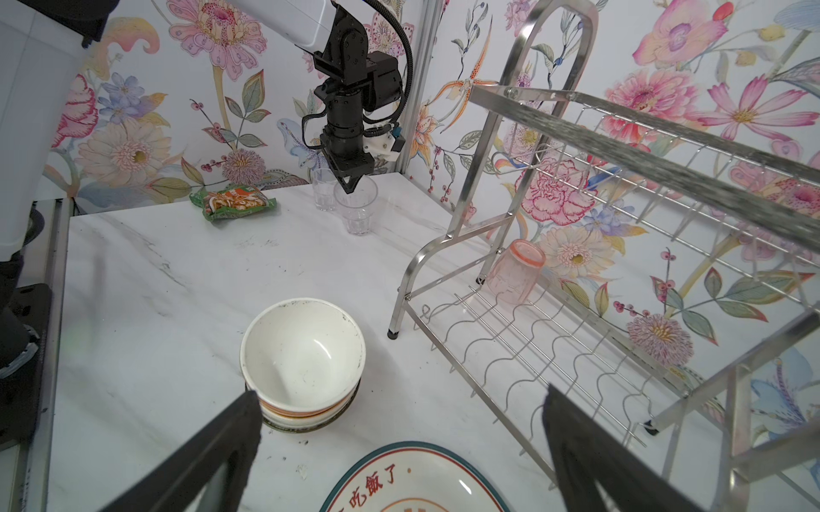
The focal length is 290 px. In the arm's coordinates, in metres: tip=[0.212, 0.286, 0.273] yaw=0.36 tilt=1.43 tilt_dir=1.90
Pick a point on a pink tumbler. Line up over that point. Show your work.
Pink tumbler: pixel (515, 276)
Where the gripper would land: below the picture
Gap right in the picture ~ 0.224 m
Gap up in the picture ~ 0.286 m
Picture right, in the arm's axes = (cos(yaw), sin(yaw)) = (cos(0.36), sin(0.36)) = (0.936, 0.352)
Picture up, in the arm's axes = (-sin(yaw), cos(yaw)) = (-0.352, 0.936)
Move = gap right * picture right + gap up * picture up = 0.224 * (0.936, 0.352) + 0.286 * (-0.352, 0.936) = (0.109, 0.347) m
Target = tip + move = (0.212, 0.286) + (0.109, 0.347) = (0.321, 0.633) m
Distance to move = sqrt(0.109**2 + 0.347**2) = 0.364 m
Already lined up (within 0.02 m)? 0.364 >= 0.02, so no
